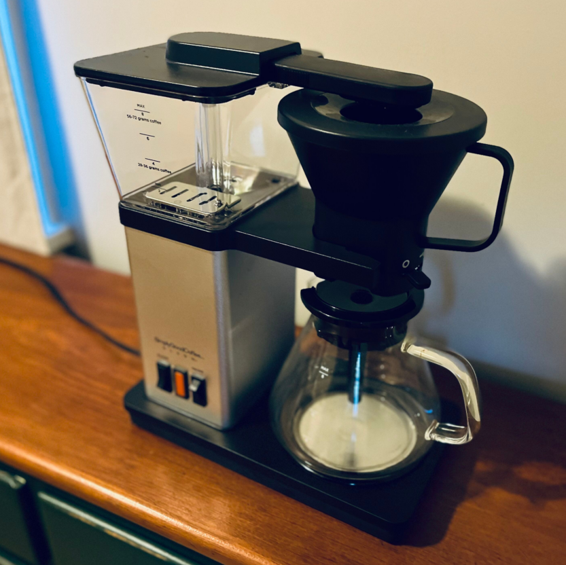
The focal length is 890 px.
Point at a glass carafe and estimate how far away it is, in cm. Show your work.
Position in the image: (366, 405)
Edges: (270, 405), (478, 405)
Size in the image = 478 - 270 = 208 px
Physical size: about 16.6 cm
Depth = focal length * physical size / size in the image = 890 * 16.6 / 208 = 71.0 cm
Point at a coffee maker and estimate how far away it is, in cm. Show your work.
Position in the image: (272, 229)
Edges: (221, 36), (370, 532)
Size in the image = sqrt((370 - 221)^2 + (532 - 36)^2) = 518 px
Physical size: about 38.4 cm
Depth = focal length * physical size / size in the image = 890 * 38.4 / 518 = 66.0 cm
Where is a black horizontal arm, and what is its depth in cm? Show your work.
Position in the image: (352, 80)
Edges: (270, 66), (431, 94)
Size in the image = sqrt((431 - 270)^2 + (94 - 66)^2) = 163 px
Physical size: about 10.5 cm
Depth = focal length * physical size / size in the image = 890 * 10.5 / 163 = 57.3 cm
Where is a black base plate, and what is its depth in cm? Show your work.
Position in the image: (285, 471)
Edges: (124, 403), (412, 512)
Size in the image = sqrt((412 - 124)^2 + (512 - 403)^2) = 308 px
Physical size: about 23.6 cm
Depth = focal length * physical size / size in the image = 890 * 23.6 / 308 = 68.2 cm
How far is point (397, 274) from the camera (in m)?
0.606
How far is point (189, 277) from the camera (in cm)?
66.6
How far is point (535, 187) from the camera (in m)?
0.724
